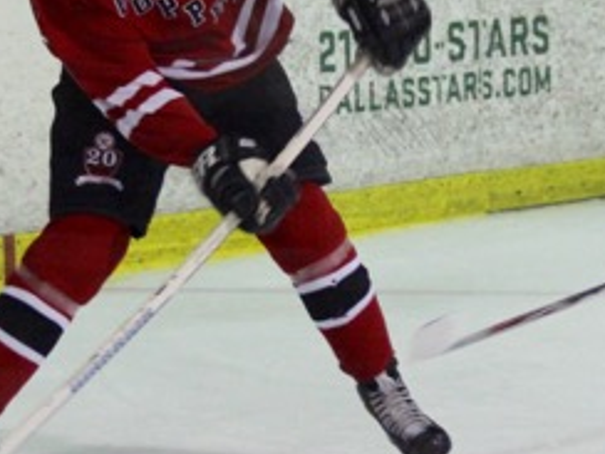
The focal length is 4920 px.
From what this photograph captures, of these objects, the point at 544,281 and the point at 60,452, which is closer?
the point at 60,452

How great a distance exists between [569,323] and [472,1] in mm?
4091

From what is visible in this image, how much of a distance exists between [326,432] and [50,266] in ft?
4.20

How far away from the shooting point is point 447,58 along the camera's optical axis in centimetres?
1374

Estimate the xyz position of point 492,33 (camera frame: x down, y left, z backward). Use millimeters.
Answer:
(-551, -541, -14014)

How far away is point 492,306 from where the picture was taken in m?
10.6

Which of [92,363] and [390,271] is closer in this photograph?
[92,363]

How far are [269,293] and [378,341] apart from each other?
12.4 feet

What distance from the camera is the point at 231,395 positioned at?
28.6ft

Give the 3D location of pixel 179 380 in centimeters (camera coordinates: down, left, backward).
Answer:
(28, 23, -903)

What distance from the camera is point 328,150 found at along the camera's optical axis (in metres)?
13.0

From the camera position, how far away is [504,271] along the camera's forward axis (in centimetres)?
1155

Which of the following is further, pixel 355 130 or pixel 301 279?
pixel 355 130

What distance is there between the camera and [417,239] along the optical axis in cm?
1280

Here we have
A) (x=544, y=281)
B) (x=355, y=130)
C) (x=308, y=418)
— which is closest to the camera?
(x=308, y=418)

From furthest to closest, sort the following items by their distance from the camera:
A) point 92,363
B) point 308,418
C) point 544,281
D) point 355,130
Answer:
1. point 355,130
2. point 544,281
3. point 308,418
4. point 92,363

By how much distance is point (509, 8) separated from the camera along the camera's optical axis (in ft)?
46.3

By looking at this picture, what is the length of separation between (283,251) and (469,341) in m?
0.33

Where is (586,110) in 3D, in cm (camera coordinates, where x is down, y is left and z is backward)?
(-34, -84, -1447)

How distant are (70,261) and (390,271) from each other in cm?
493

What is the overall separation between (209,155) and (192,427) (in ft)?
5.57

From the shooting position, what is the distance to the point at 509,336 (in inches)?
382

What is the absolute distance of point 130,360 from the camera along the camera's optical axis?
9.43m
